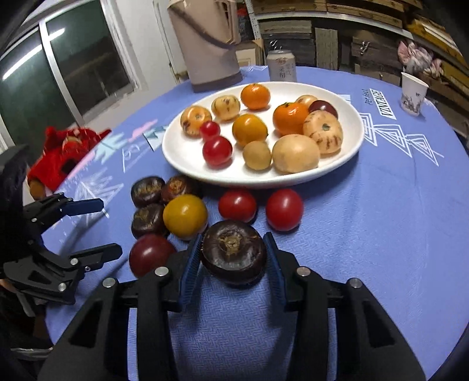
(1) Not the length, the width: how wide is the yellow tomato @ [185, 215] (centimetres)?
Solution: About 3.5 cm.
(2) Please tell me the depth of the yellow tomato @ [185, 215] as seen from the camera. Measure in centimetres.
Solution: I'd estimate 13.1 cm.
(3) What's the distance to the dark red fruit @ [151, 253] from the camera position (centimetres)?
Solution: 11.1 cm.
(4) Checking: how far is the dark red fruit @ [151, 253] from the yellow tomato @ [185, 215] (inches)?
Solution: 1.5 in
